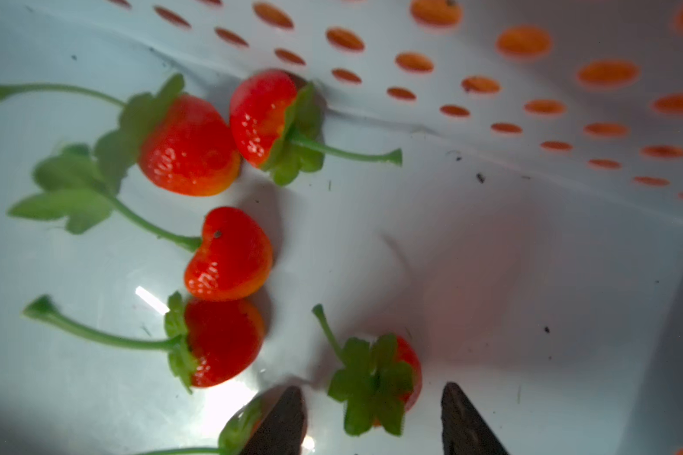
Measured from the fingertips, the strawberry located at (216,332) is 2.2 in away.
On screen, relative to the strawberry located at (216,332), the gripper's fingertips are lower.
